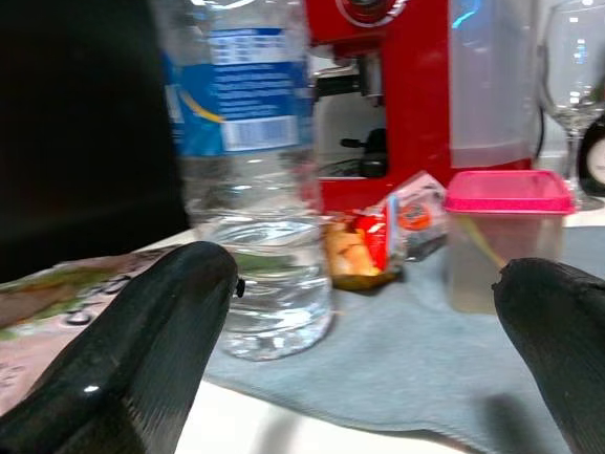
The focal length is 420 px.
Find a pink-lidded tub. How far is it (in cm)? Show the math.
Location: (506, 213)
Opposite edges: (449, 242), (561, 240)
Apparent span = sqrt((561 - 449)^2 + (242 - 240)^2) = 112 px
Real span: about 5.1 cm
Distance = focal length * real span / apparent span = 420 * 5.1 / 112 = 19.1 cm
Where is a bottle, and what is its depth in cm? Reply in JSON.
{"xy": [234, 35], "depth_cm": 15.3}
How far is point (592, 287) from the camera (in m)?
0.072
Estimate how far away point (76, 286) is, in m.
0.235
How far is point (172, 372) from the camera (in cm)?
7.1
